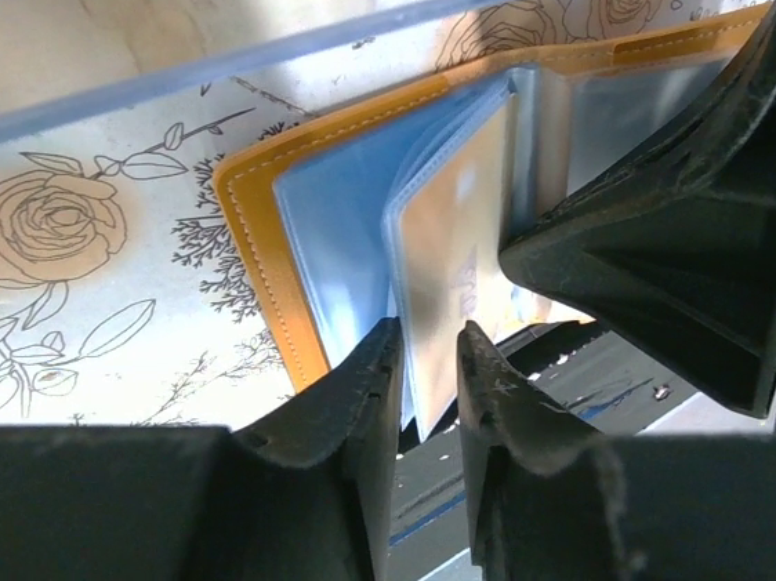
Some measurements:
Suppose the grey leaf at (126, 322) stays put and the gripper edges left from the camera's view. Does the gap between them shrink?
yes
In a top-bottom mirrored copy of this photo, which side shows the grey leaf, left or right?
left
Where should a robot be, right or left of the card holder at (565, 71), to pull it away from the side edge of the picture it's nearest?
left
